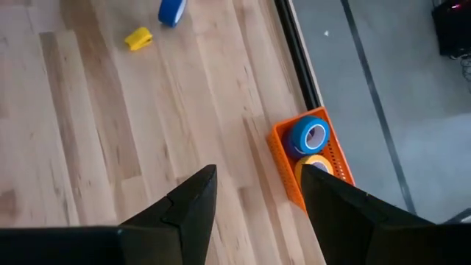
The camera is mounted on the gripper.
width of the blue tape roll at pixel column 310, row 133 more than 4 in? (yes/no) no
how far and which way, in camera directions (left/right, up/down, forward/back), is the yellow roll at pixel column 316, row 157 from the orange basket at pixel column 333, row 153? left: 1.5 in, down: 0.2 in, back: 1.0 in
Considering only horizontal position, should the blue tape roll at pixel column 310, row 133 be moved right or left to be centred in the frame? left
